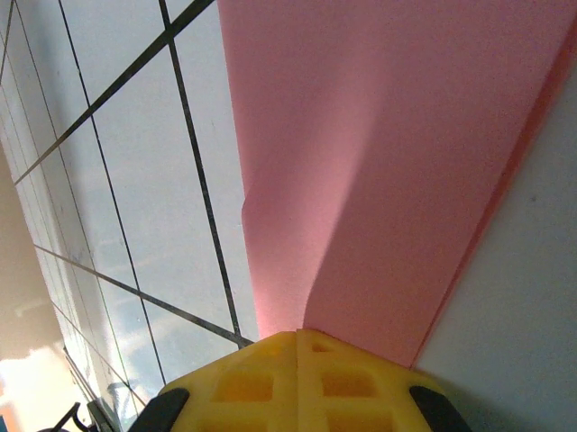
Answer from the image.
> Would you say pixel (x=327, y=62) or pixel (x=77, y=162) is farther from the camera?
pixel (x=77, y=162)
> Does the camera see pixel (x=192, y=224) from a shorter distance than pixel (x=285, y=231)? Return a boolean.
False
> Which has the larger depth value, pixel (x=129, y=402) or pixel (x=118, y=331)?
pixel (x=129, y=402)
